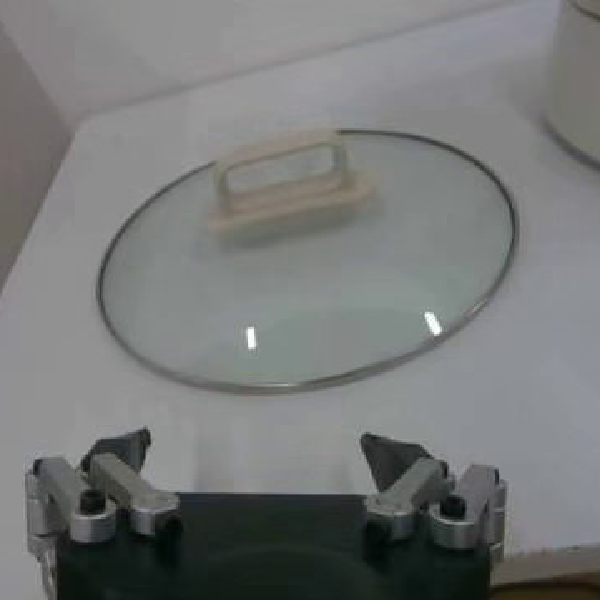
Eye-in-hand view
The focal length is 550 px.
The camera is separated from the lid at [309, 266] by 35.0 centimeters.
